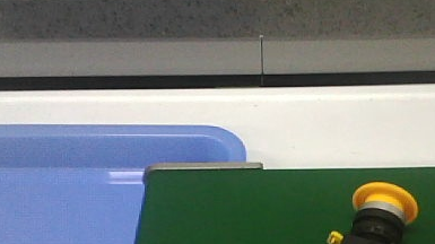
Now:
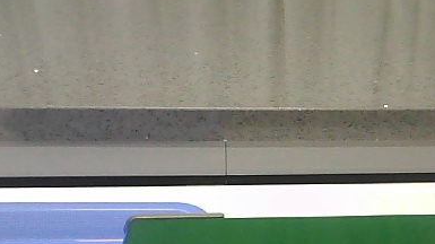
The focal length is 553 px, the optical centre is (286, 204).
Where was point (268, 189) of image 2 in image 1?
[313, 94]
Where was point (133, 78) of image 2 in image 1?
out of view
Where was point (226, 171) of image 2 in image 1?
[262, 69]
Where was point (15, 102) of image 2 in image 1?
out of view
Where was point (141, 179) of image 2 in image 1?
[162, 79]
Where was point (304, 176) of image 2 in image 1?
[357, 76]
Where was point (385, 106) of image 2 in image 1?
out of view
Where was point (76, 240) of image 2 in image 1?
[90, 169]
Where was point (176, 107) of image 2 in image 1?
out of view
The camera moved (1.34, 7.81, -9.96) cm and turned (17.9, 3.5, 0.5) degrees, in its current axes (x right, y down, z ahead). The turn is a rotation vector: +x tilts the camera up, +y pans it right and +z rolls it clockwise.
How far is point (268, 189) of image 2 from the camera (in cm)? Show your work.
Same point in image 1: (313, 94)
Lens distortion: small
Without the rotation = (313, 94) rotated by (-17.9, -3.5, -0.5) degrees = (279, 268)
Shift in y = 268 - 189 = 79 px
Pixels from centre = 268 - 204 = 64 px
Depth = (focal length × move down - pixels from centre × move ahead) / shift = (553 × 7.81 - 64 × (-9.96)) / 79 = (4318.93 - (-637.44)) / 79 = 4956.37 / 79 = 62.7 cm
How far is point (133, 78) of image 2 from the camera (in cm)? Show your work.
Same point in image 1: out of view, so can't triangulate
Depth by eye ≈ 65.3 cm
